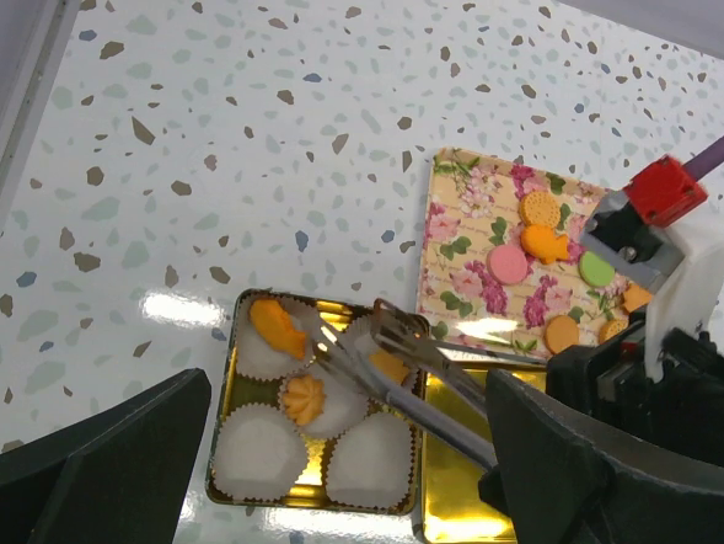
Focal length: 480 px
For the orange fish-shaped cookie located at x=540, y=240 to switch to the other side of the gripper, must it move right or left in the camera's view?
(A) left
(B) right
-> (A)
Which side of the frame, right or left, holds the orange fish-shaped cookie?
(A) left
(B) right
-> (B)
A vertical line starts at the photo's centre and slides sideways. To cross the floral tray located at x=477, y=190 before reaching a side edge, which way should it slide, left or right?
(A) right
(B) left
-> (A)
